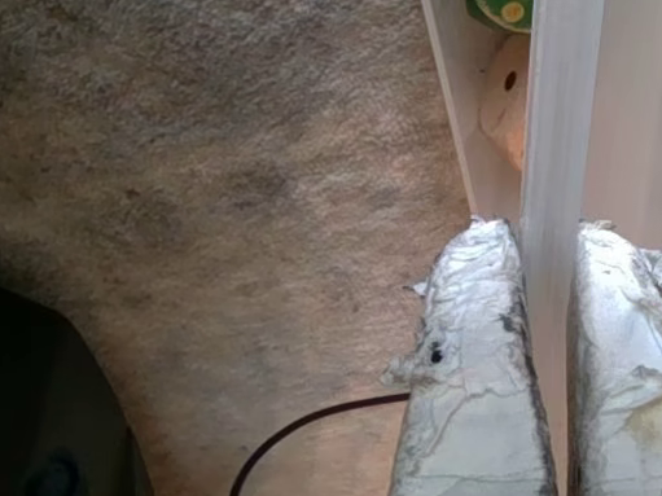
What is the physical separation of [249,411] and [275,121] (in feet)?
0.900

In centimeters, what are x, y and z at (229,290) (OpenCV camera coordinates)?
(-5.7, 2.6, 50.6)

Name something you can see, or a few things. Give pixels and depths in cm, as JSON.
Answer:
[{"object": "box wall", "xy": [447, 23], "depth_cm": 27.6}]

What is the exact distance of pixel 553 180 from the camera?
0.371 feet

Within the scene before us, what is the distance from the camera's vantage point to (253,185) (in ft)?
1.442

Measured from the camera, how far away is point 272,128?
41.0cm

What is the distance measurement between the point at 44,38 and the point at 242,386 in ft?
0.929

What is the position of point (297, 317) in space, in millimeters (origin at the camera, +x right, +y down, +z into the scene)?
(-19, 44, 527)

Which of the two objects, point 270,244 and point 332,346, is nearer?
point 270,244

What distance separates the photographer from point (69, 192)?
44.4 cm

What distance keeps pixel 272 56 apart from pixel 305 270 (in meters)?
0.147

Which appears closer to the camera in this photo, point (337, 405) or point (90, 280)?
point (90, 280)

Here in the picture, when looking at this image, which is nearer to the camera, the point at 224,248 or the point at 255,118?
the point at 255,118

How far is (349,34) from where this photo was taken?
0.370 metres

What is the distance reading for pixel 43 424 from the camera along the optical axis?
1.323 feet

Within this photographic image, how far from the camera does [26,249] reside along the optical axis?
0.478 meters

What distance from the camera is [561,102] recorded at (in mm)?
108

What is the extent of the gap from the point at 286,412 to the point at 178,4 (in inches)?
13.21
